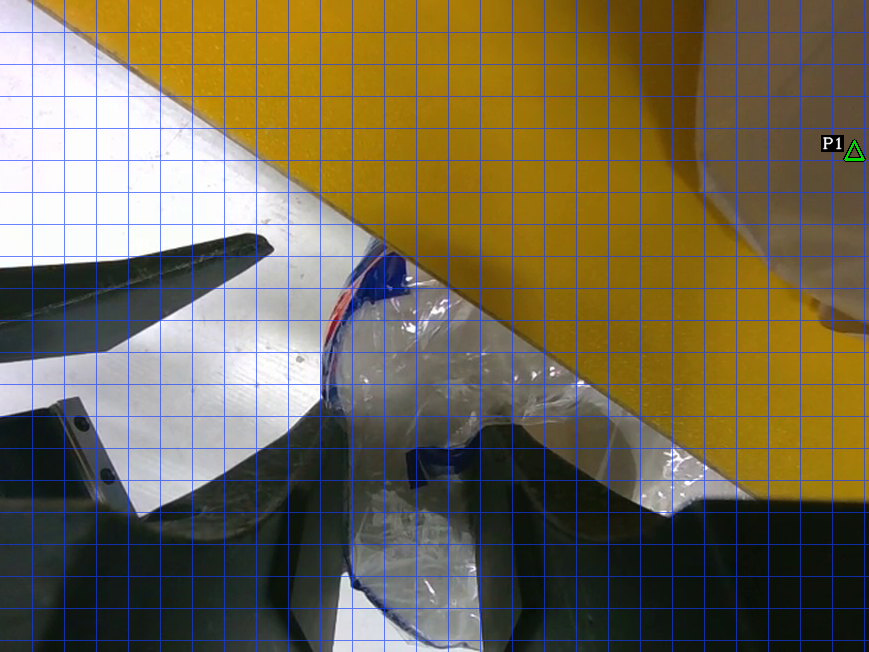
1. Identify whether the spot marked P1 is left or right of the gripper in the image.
Right.
